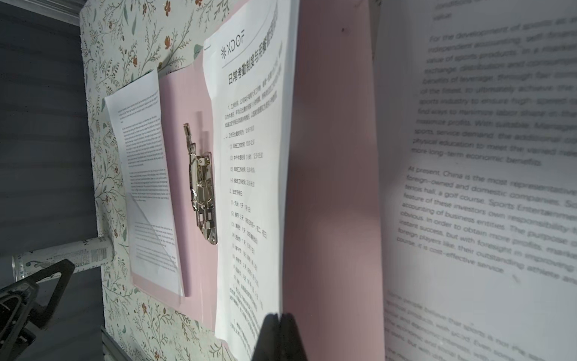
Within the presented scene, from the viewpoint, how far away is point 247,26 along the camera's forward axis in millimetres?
197

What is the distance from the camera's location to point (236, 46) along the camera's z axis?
0.701 ft

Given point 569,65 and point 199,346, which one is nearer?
point 569,65

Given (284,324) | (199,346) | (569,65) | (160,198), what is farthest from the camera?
(160,198)

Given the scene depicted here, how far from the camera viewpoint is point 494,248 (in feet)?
0.452

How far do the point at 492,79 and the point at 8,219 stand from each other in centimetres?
78.4

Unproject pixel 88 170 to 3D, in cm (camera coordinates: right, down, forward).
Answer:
(-49.2, -2.4, 60.6)

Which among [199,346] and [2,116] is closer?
[199,346]

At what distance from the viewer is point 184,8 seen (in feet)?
0.993

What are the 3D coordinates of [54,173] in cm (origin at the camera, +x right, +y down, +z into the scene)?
(-53.3, -1.5, 55.5)

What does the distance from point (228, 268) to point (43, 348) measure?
62.6 cm

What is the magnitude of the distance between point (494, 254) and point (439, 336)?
0.190 feet

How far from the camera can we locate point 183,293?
1.117 ft

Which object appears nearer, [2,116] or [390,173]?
[390,173]

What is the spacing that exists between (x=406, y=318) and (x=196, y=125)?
10.79 inches

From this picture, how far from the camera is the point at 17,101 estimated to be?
0.510 meters

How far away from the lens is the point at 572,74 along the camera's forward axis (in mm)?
118

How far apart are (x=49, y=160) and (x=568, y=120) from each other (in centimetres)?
79.2

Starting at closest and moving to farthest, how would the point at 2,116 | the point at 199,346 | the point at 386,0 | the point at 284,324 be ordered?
the point at 284,324, the point at 386,0, the point at 199,346, the point at 2,116

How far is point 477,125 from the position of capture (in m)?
0.139

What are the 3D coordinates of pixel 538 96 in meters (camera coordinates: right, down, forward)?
(0.119, -0.037, 0.125)

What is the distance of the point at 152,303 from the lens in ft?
1.374
